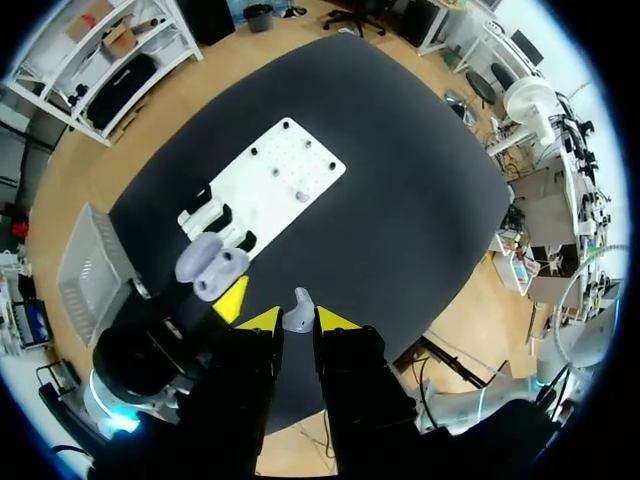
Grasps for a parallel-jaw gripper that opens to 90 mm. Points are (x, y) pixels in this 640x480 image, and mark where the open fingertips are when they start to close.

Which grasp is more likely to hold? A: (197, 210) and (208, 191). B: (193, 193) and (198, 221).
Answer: B

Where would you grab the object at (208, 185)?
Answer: [[197, 192], [208, 209]]

